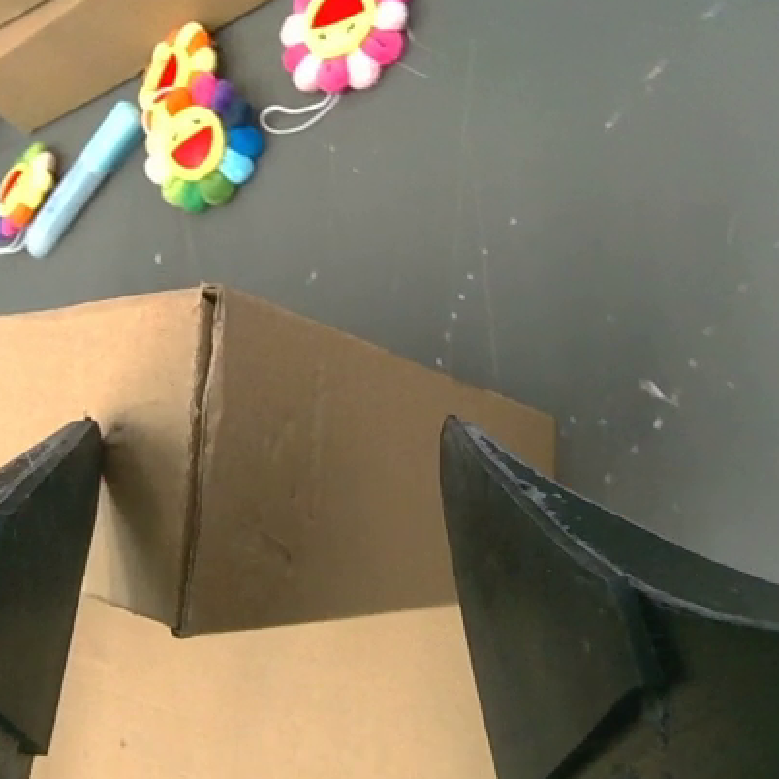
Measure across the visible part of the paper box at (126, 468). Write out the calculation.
Actual size ≈ 5.7 cm
Opposite edges: (96, 596), (169, 293)
Size in the image = sqrt((169 - 96)^2 + (596 - 293)^2) = 312 px
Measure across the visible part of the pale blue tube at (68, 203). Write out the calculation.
Actual size ≈ 11.9 cm
Opposite edges: (32, 255), (137, 108)
Size in the image = sqrt((137 - 32)^2 + (255 - 108)^2) = 181 px
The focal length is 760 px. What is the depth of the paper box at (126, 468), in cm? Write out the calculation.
Distance = focal length * actual size / size in the image = 760 * 5.7 / 312 = 13.9 cm
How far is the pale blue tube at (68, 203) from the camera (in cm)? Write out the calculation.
Distance = focal length * actual size / size in the image = 760 * 11.9 / 181 = 50.0 cm
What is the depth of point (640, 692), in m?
0.07
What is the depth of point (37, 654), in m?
0.11
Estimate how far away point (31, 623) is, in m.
0.10
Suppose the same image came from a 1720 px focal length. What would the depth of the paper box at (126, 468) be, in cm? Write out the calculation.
Distance = focal length * actual size / size in the image = 1720 * 5.7 / 312 = 31.4 cm
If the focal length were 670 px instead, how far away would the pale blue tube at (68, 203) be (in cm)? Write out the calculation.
Distance = focal length * actual size / size in the image = 670 * 11.9 / 181 = 44.0 cm
